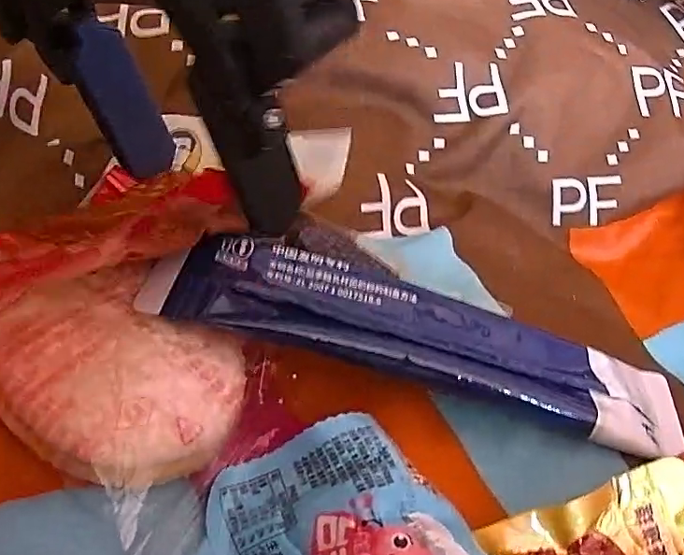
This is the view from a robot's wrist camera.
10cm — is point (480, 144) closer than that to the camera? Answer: No.
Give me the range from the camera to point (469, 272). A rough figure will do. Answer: 25cm.
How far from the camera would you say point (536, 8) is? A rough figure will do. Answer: 30cm.
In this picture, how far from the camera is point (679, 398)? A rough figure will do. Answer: 24cm.
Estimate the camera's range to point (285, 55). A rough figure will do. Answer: 12cm.
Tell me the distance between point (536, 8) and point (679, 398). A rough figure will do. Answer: 19cm.
